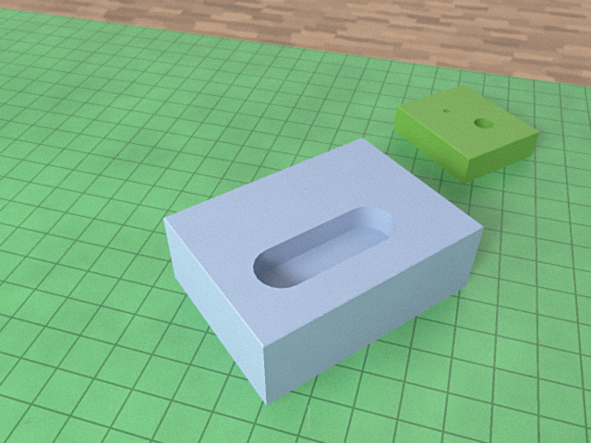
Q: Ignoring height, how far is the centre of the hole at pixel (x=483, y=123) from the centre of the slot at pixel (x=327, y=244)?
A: 161mm
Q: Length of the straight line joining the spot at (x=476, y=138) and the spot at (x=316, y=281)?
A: 164mm
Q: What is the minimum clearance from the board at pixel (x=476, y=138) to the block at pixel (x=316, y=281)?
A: 57mm
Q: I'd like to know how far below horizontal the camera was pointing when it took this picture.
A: 42 degrees
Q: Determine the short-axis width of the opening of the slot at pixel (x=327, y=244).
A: 23mm
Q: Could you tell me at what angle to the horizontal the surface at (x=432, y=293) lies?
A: 90 degrees
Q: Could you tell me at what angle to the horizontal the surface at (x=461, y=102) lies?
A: 0 degrees
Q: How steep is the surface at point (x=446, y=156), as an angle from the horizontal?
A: 90 degrees
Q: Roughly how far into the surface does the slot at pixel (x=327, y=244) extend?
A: 13mm
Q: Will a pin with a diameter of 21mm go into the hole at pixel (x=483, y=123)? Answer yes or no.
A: no
